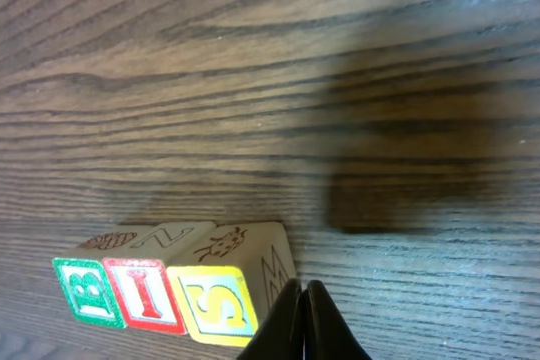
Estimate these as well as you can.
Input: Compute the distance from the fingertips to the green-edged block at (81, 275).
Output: 3.4 in
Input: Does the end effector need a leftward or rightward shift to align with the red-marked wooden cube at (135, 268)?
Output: Left
